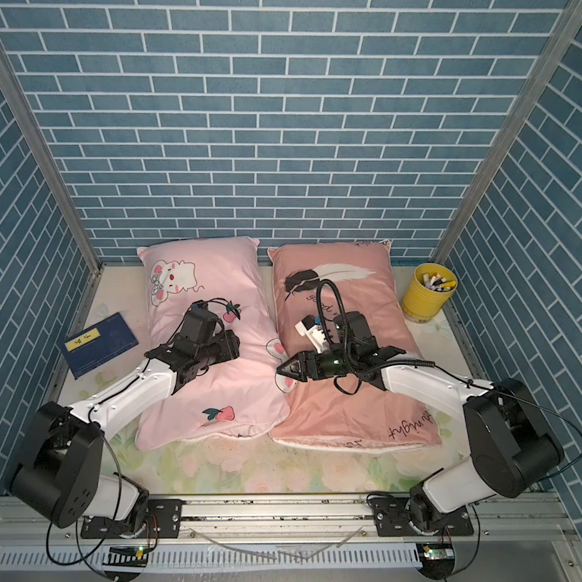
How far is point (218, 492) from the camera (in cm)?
79.1
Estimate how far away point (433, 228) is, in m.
1.16
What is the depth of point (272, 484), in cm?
79.9
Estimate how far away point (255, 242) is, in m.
1.20
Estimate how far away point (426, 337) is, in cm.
106.7
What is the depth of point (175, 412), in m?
0.82
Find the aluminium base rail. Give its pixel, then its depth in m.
(371, 535), 0.745 m
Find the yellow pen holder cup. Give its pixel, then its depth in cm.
(429, 288), 99.4 cm
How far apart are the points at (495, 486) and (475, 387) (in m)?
0.13
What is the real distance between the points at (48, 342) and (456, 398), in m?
0.98
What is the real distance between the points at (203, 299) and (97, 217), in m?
0.54
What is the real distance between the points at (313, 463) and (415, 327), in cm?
52.2
